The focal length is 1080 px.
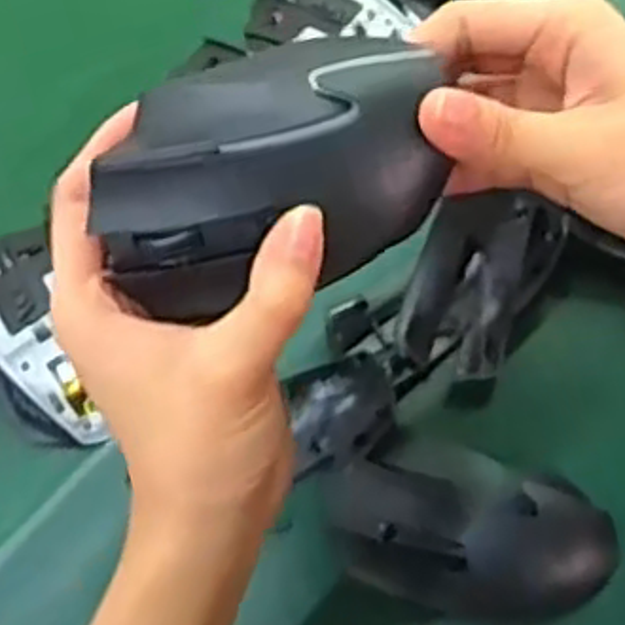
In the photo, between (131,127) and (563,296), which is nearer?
(131,127)

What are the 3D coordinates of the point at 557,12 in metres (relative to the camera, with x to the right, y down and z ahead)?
(0.076, -0.093, 0.325)

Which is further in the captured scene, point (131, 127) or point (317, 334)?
point (317, 334)

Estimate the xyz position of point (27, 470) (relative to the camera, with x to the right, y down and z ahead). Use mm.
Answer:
(-137, 76, 529)

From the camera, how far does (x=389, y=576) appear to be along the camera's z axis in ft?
1.541

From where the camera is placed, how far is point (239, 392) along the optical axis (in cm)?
30.6

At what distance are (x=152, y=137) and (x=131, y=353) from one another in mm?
64

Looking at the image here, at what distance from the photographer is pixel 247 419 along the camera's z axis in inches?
12.20

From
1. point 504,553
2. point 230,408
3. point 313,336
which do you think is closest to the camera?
point 230,408

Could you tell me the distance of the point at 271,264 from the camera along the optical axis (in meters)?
0.302

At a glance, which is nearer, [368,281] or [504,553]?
[504,553]

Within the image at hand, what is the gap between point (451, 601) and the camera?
0.458 metres

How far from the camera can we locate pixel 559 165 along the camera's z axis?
0.309m

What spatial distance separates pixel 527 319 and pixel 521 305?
0.048 ft

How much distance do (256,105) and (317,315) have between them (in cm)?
20.0

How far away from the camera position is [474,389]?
19.96 inches

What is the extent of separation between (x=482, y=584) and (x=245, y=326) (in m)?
0.207

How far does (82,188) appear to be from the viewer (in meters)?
0.330

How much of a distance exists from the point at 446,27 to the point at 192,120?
0.280 feet

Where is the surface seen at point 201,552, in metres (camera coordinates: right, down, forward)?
(-0.033, 0.072, 0.329)

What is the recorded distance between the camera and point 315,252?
1.006ft

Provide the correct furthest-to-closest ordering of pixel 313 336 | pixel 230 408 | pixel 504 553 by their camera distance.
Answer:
pixel 313 336, pixel 504 553, pixel 230 408
